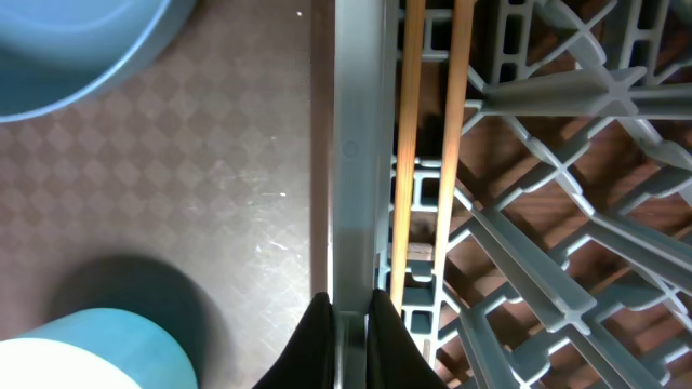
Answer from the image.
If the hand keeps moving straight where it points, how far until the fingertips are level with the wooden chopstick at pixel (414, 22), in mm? 76 mm.
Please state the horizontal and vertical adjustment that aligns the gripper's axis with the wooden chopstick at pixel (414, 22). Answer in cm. 2.7 cm to the right, then 7.5 cm up.
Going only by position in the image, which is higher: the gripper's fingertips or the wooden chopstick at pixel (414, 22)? The wooden chopstick at pixel (414, 22).
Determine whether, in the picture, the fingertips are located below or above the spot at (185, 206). Below.
